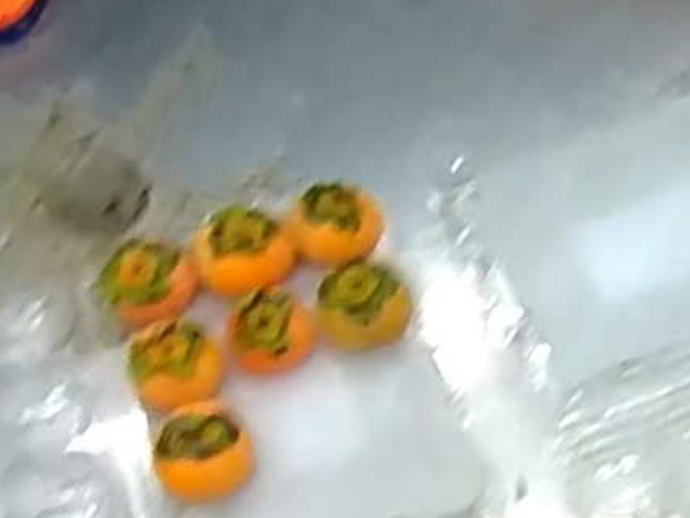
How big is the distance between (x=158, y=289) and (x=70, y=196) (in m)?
0.109

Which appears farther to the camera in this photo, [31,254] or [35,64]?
[35,64]

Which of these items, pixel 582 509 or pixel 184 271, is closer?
pixel 582 509

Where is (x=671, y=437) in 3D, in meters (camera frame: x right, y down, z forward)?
(0.177, 0.097, 0.604)

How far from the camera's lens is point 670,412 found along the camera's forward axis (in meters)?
0.612

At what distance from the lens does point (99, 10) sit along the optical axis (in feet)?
2.599

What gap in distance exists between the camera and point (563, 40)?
0.749 m

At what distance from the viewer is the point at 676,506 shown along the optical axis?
58.5 cm

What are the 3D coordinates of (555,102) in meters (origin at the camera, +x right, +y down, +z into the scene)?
(0.133, -0.098, 0.727)

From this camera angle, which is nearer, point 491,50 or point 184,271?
point 184,271

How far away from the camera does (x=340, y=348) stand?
2.121ft

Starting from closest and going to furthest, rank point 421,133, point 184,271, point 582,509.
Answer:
1. point 582,509
2. point 184,271
3. point 421,133

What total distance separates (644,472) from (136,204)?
0.342 meters

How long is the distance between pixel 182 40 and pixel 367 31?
0.117m

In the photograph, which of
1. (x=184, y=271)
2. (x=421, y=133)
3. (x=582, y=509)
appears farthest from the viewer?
(x=421, y=133)

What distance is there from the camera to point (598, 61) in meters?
0.738

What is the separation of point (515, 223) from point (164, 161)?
218mm

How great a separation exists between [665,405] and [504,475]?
0.098 metres

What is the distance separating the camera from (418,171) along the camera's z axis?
0.713 m

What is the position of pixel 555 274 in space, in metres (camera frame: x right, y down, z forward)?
(0.122, 0.009, 0.659)

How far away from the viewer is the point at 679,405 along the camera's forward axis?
613mm

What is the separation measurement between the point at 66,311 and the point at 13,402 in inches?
2.41

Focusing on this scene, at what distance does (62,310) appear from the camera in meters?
0.683
